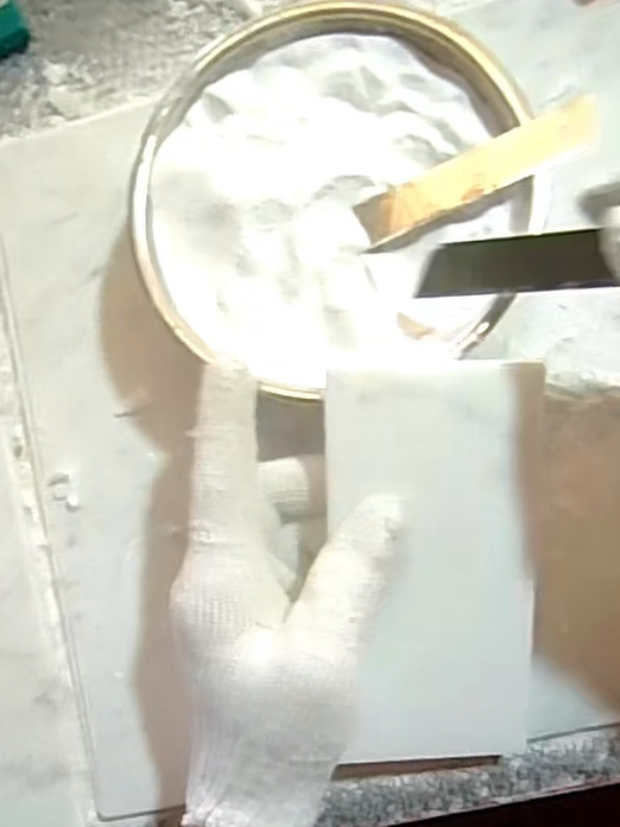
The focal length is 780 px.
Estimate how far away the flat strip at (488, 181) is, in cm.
28.6
